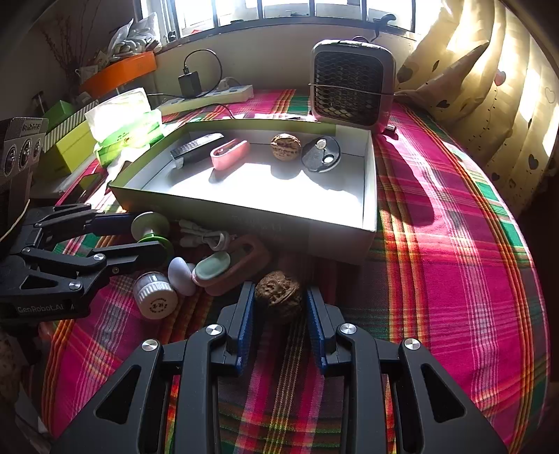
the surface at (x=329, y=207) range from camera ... 170mm
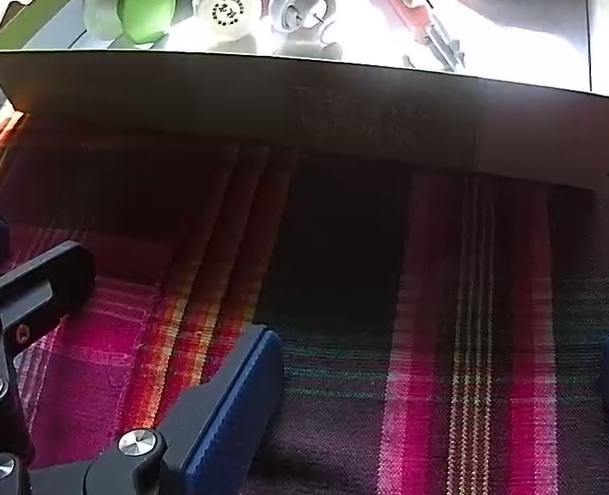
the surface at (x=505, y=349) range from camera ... 116mm
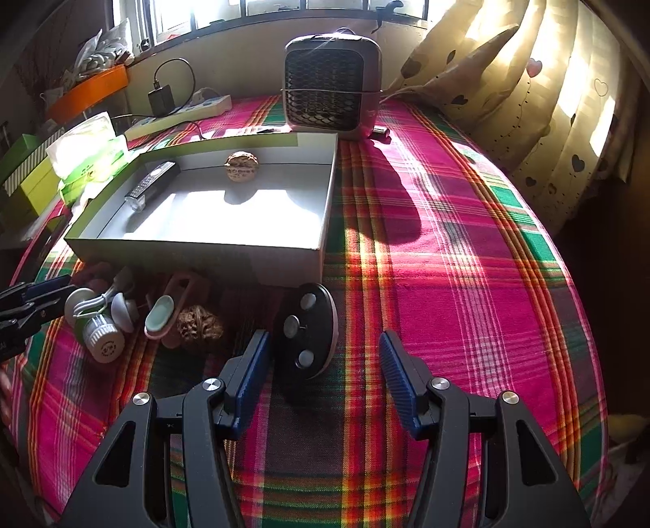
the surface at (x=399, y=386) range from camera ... 82mm
